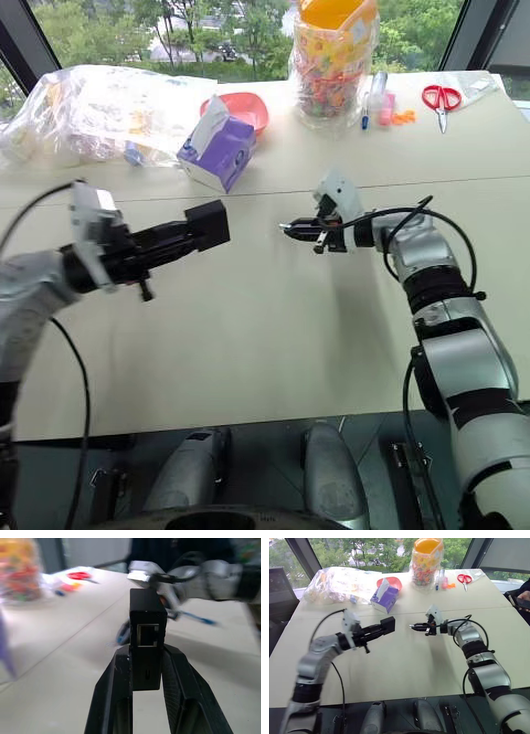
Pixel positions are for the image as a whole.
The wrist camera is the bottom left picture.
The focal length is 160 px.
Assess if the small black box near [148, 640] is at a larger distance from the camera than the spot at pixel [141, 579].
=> No.
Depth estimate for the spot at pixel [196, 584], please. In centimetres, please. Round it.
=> 25 centimetres.
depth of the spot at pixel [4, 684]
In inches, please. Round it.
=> 9 inches.
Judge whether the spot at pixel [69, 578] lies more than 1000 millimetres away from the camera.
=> No.
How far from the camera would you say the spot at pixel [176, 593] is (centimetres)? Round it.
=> 26 centimetres.
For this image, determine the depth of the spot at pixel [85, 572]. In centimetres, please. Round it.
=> 67 centimetres.
